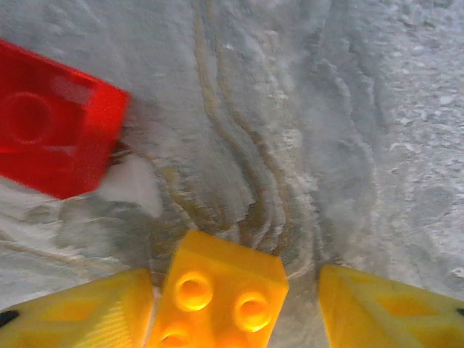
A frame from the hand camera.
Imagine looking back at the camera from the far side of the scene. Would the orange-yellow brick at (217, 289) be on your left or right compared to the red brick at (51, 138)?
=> Left
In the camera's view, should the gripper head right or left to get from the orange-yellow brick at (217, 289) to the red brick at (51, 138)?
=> Left
